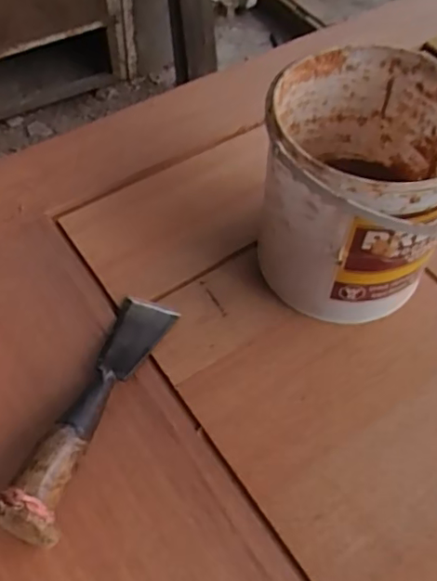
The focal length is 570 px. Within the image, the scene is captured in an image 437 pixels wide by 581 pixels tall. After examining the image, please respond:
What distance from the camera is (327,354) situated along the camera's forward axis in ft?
1.810

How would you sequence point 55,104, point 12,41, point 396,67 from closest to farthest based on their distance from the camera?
point 396,67
point 12,41
point 55,104

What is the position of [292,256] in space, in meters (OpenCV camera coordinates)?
(0.068, -0.031, 0.526)

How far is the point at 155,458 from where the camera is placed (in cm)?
48.9

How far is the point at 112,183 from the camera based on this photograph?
0.670 metres

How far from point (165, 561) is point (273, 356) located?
20.4 cm

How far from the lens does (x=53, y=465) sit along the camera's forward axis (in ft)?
1.445

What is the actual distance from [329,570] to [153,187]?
43.8 cm

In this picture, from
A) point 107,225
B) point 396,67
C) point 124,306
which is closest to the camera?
point 396,67

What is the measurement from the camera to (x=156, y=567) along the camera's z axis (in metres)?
0.443

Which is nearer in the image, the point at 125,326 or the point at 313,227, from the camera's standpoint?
the point at 313,227

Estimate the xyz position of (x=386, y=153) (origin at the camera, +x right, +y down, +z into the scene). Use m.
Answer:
(0.174, -0.142, 0.593)

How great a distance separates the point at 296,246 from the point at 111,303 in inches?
7.80

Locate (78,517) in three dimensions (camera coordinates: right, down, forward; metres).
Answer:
(-0.112, 0.182, 0.461)

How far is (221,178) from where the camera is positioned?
679 millimetres

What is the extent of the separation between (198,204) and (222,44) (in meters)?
1.734

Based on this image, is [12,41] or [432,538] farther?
[12,41]

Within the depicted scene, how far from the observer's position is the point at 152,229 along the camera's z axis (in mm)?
642

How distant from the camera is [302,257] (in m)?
0.516

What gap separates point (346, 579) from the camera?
0.440m

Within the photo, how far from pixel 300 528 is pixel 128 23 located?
1.747 metres

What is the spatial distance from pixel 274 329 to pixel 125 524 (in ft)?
0.736

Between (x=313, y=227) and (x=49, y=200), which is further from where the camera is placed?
(x=49, y=200)
